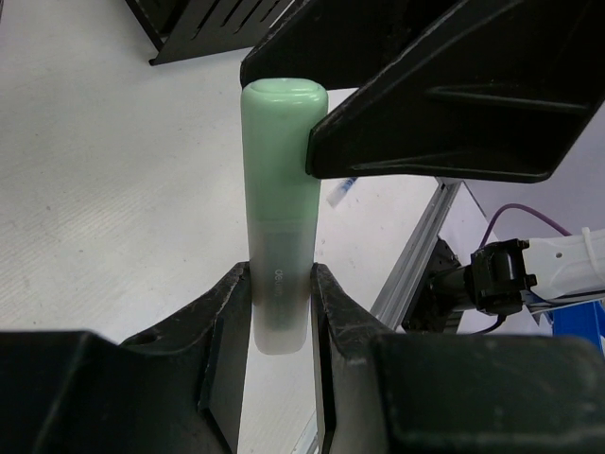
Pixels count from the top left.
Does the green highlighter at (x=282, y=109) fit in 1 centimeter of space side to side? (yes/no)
no
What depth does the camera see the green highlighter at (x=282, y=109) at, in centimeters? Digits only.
9.5
